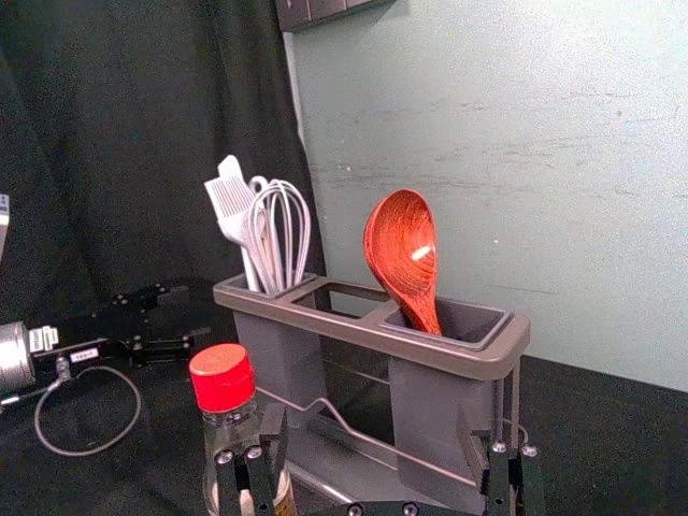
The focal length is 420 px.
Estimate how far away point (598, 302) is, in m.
0.709
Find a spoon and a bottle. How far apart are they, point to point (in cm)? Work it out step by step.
Spoon: pixel (405, 253), depth: about 26.9 cm
Bottle: pixel (224, 435), depth: about 21.4 cm
Gap across the image: about 13.7 cm
Depth gap = 26.9 - 21.4 = 5.5 cm
Total distance = sqrt(gap across the image^2 + depth gap^2) = sqrt(13.7^2 + 5.5^2) = 14.8 cm
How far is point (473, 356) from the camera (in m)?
0.210
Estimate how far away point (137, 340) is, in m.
0.396
